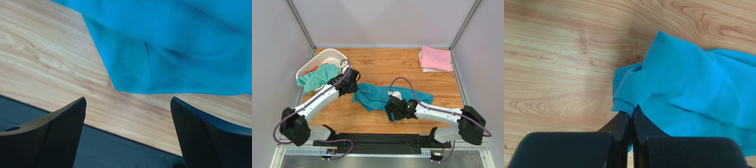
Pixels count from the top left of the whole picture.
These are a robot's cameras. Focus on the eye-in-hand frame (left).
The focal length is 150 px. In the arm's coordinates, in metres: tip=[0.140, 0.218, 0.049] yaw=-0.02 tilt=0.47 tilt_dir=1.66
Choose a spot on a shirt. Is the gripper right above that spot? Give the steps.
Shirt: at (194, 49)
Going straight down, the gripper lands at: (131, 82)
Offset right in the image: about 0.060 m
Offset up in the image: about 0.045 m
Image right, in the arm's axes = (cos(yaw), sin(yaw)) = (cos(-0.02), sin(-0.02)) = (1.000, -0.020)
Image up, in the arm's axes = (-sin(yaw), cos(yaw)) = (0.020, 1.000)
Move = offset right * image right + offset up * image up = 0.060 * (1.000, -0.020) + 0.045 * (0.020, 1.000) = (0.061, 0.044) m
New position = tip + move = (0.140, 0.218) + (0.061, 0.044) = (0.201, 0.262) m
Distance to move = sqrt(0.061^2 + 0.044^2) = 0.075 m
Lined up (within 0.02 m)? 0.075 >= 0.02, so no
